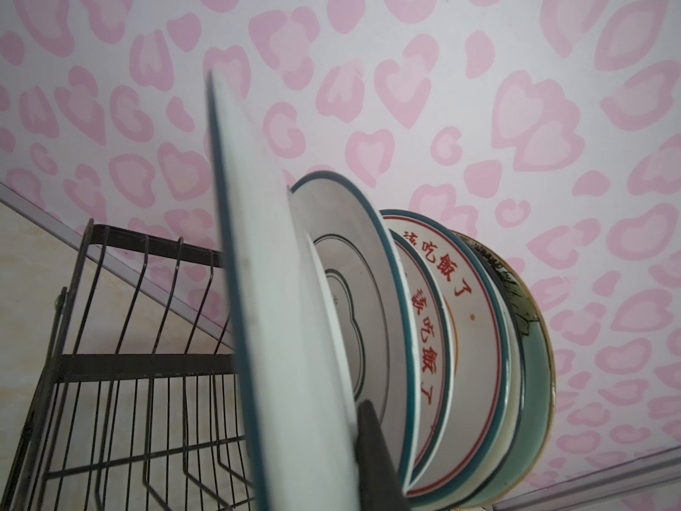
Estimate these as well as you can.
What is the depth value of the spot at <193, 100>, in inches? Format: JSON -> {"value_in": 13.4}
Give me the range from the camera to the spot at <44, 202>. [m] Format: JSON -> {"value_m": 0.430}
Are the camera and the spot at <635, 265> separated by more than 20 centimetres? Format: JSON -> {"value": true}
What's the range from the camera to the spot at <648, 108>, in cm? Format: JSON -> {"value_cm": 30.3}
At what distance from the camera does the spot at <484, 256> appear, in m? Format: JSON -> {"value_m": 0.191}
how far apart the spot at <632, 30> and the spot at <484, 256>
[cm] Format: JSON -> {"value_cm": 28.4}
